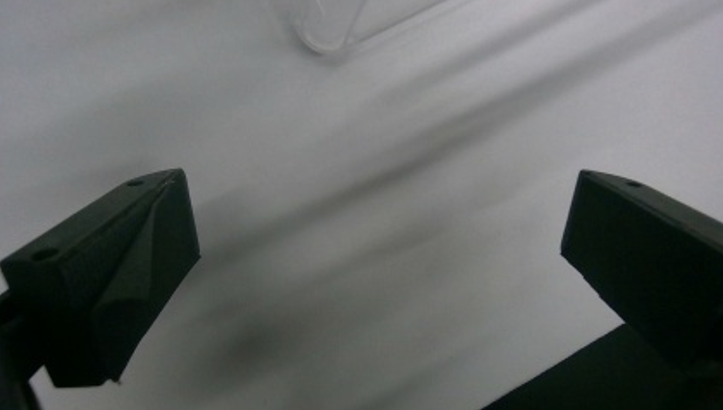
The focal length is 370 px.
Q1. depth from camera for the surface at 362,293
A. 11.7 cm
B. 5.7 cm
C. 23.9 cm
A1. A. 11.7 cm

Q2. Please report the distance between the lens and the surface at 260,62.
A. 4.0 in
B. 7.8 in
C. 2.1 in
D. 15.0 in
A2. A. 4.0 in

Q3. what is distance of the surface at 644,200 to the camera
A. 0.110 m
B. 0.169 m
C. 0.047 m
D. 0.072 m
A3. D. 0.072 m

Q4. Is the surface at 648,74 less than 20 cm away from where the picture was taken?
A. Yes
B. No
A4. A. Yes

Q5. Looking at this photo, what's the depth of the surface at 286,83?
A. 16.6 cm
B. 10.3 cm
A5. B. 10.3 cm

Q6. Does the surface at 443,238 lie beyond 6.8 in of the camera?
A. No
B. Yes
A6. A. No

